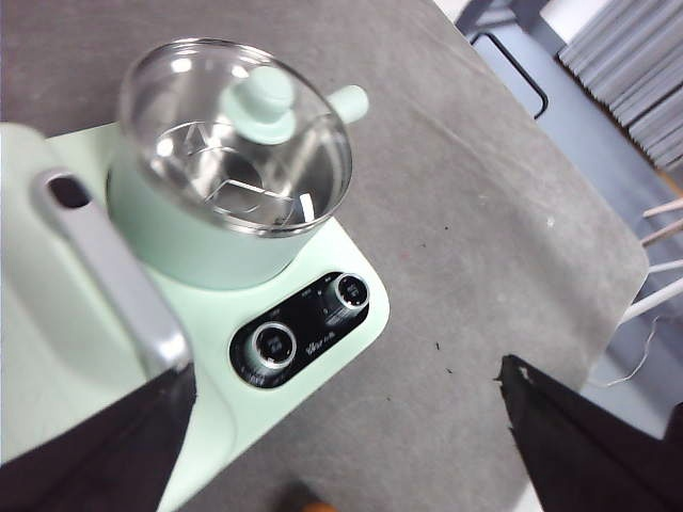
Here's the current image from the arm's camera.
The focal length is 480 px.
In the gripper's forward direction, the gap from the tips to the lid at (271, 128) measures 8.2in.
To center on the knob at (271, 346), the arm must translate left.
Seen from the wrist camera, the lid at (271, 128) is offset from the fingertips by 2.0in to the left.
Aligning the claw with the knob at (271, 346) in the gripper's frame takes 2.2in to the left and 4.1in down.
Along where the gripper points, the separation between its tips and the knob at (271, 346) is 7.3in.
